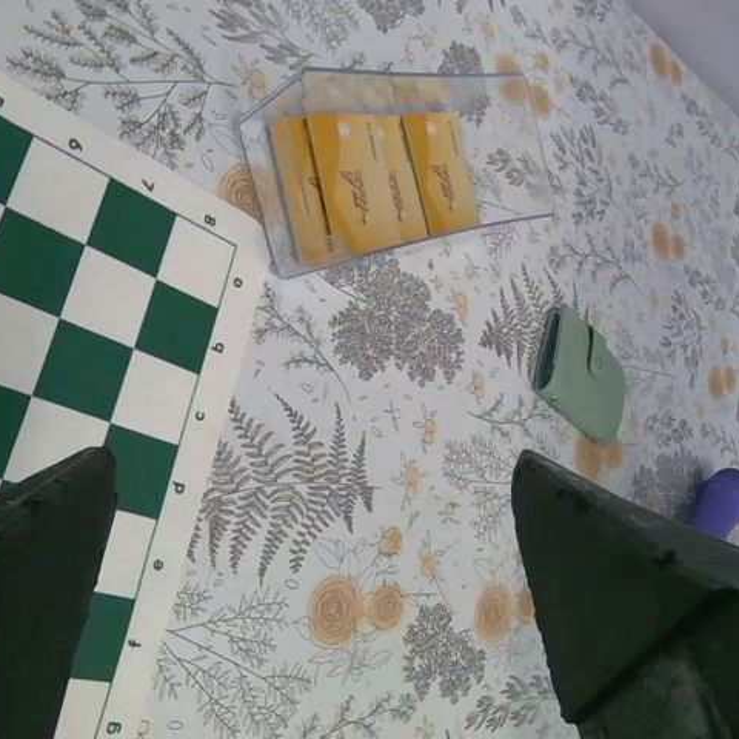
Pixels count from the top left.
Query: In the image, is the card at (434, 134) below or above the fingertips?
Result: Above.
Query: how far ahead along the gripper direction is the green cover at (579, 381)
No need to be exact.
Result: 26 cm.
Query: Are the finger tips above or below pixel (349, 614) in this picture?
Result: Above.
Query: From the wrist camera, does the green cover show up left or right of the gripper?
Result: Right.
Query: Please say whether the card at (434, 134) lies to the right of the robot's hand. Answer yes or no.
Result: Yes.
